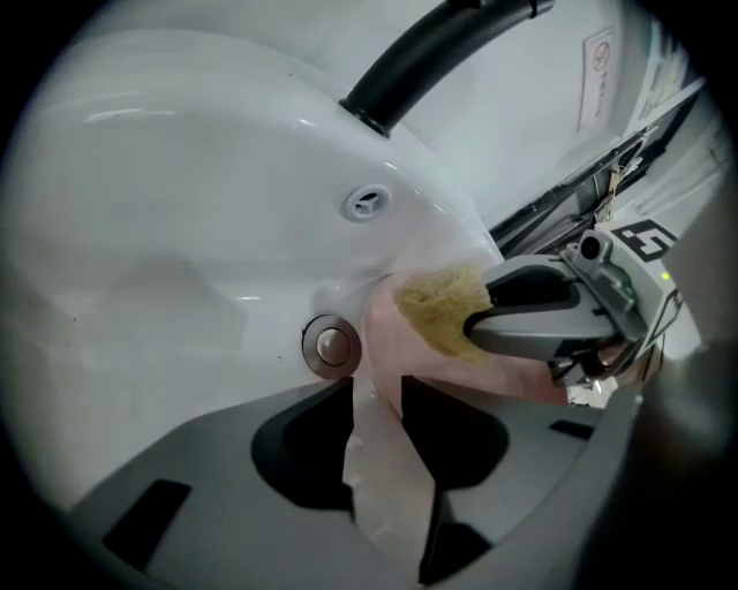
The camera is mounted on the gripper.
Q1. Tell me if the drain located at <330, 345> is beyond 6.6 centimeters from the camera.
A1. Yes.

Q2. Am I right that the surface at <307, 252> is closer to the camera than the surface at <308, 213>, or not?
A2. No.

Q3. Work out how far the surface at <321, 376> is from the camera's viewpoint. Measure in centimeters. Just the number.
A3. 13.6

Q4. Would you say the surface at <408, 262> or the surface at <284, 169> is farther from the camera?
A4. surface at <408, 262>

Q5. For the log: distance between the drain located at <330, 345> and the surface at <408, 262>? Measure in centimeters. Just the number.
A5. 13.3

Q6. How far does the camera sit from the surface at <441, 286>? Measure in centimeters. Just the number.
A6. 9.7

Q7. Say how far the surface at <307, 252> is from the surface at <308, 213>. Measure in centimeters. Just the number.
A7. 3.2

